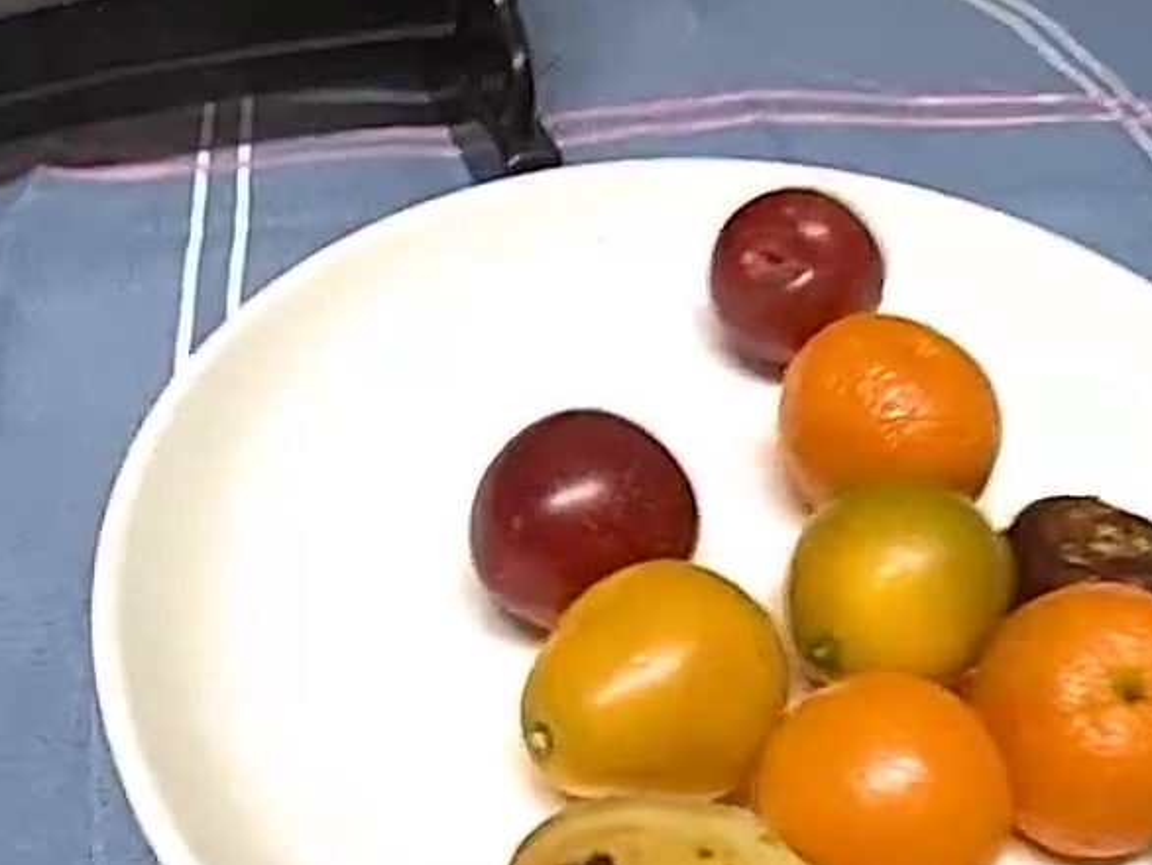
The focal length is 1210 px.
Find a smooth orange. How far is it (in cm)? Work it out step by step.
Position in the image: (883, 400)
Edges: (778, 409), (996, 403)
Size in the image = √((996 - 778)² + (409 - 403)²) = 218 px
True size ≈ 4.2 cm
Depth = focal length × true size / size in the image = 1210 × 4.2 / 218 = 23.3 cm
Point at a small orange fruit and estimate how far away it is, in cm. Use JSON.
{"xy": [1103, 702], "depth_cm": 17.5}
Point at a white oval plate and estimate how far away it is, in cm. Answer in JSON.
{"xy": [305, 675], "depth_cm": 20.3}
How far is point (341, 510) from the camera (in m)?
0.229
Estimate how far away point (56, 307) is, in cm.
28.0
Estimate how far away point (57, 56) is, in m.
0.293
